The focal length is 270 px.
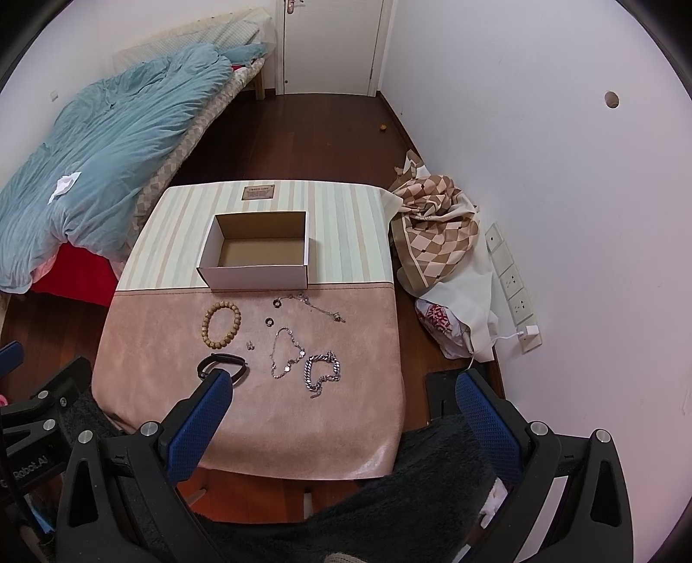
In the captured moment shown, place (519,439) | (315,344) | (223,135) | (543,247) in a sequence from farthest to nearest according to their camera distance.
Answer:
1. (223,135)
2. (543,247)
3. (315,344)
4. (519,439)

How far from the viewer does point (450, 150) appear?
1.035 m

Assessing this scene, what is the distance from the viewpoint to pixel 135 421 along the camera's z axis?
0.995 feet

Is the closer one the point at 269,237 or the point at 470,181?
the point at 269,237

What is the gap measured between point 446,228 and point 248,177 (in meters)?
1.035

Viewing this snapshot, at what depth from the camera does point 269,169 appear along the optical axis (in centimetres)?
130.4

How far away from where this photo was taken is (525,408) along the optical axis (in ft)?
2.078

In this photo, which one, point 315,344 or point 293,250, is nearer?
point 315,344

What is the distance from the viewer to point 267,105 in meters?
1.788

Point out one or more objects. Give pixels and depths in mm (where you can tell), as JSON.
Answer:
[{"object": "disc-charm chain", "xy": [288, 352]}, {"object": "black wristband", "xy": [223, 364]}, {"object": "chunky silver bracelet", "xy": [322, 371]}, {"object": "checked cloth bag", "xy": [437, 236], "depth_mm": 882}, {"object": "thin chain", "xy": [318, 308]}, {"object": "open white cardboard box", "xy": [255, 275], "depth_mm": 409}]

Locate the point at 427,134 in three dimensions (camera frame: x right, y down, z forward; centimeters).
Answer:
(46.0, -88.0, 123.3)

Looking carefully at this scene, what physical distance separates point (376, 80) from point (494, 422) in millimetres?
2709

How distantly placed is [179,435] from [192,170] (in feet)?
5.487

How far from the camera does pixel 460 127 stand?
0.905 meters

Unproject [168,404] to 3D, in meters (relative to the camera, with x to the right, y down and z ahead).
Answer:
(-0.281, 0.175, 0.332)

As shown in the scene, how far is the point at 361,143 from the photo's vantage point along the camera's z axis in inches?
59.75

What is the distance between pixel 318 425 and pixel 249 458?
12.0 cm

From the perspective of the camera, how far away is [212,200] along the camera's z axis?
1.797 feet
